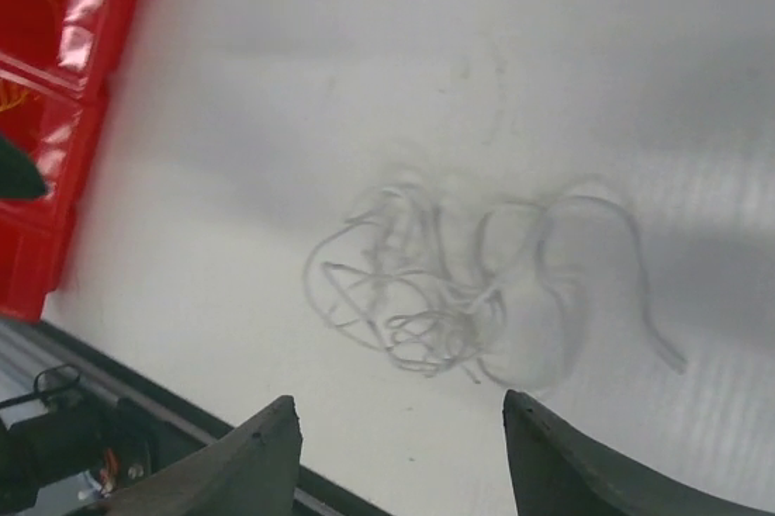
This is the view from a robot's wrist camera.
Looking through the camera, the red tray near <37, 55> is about 34.1 centimeters away.
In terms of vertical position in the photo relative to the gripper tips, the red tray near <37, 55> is further up.
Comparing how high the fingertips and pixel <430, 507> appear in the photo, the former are higher.
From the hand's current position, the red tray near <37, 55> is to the left.
